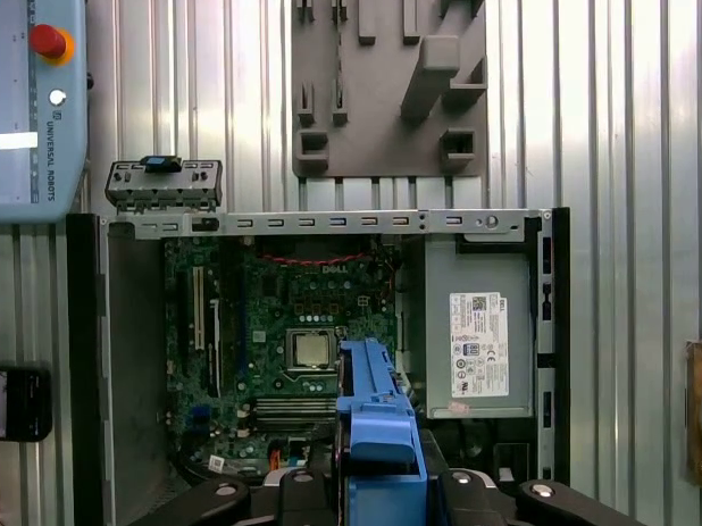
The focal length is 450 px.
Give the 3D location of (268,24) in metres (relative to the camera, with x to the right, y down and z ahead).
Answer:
(-0.090, -0.260, 0.487)

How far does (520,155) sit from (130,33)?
1.469ft

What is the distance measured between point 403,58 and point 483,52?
86 millimetres

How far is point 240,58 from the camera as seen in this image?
1.598 feet

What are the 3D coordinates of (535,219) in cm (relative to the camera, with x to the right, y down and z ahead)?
(13.2, -3.1, 32.2)

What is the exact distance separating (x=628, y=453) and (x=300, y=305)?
15.71 inches

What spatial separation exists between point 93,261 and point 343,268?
23.5 centimetres

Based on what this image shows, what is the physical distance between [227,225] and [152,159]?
9.2 centimetres

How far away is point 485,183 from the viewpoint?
49.3 cm

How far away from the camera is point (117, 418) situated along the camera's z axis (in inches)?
13.22

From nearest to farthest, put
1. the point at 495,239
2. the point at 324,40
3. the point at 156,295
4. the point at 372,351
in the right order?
the point at 372,351
the point at 495,239
the point at 156,295
the point at 324,40

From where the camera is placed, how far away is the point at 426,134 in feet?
1.581

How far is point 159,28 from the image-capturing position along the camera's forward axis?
48.7 centimetres

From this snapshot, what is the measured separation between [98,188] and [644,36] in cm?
62.2

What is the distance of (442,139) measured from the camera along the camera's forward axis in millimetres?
469

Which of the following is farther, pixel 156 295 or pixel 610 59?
pixel 610 59

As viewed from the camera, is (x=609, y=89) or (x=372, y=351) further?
(x=609, y=89)

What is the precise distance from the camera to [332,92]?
47.8 centimetres

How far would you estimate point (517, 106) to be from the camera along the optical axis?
49.1cm

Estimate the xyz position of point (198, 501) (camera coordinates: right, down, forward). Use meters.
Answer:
(-0.034, 0.052, 0.097)

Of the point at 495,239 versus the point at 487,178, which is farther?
the point at 487,178

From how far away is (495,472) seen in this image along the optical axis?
13.26 inches

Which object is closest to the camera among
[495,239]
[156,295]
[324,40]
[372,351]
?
[372,351]
